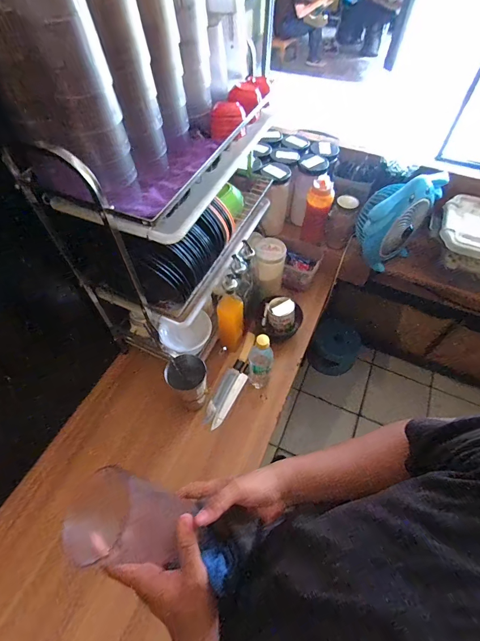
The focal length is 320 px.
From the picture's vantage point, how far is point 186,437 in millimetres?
813

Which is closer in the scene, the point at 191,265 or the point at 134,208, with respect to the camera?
the point at 134,208

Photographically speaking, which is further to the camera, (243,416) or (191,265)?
(243,416)

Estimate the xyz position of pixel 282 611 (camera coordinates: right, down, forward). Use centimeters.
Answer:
(4.5, 30.6, 34.2)

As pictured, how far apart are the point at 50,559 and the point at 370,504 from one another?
782 millimetres

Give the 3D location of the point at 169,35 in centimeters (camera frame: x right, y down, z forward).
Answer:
(-10.1, -40.8, 45.8)

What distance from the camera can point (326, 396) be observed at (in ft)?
5.413

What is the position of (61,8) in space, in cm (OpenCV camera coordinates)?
(-18.0, -31.5, 32.3)

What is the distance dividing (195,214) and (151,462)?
60.9cm

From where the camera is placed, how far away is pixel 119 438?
32.66 inches

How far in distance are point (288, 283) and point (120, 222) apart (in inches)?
24.73

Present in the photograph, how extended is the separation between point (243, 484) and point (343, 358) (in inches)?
51.15

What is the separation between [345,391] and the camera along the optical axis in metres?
1.629

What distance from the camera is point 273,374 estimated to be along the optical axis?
2.874ft

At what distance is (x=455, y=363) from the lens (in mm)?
1502

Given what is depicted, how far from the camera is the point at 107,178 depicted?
1.526 ft

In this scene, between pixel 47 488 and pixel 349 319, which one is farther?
pixel 349 319

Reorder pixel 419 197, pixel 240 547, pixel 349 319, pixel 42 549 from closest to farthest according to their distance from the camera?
pixel 240 547
pixel 42 549
pixel 419 197
pixel 349 319

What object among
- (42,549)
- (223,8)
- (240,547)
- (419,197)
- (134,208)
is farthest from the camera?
(419,197)

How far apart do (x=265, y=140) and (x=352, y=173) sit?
0.290 metres

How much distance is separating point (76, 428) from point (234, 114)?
806 mm

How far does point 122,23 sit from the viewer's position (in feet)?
1.275

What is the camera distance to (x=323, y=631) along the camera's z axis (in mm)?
327
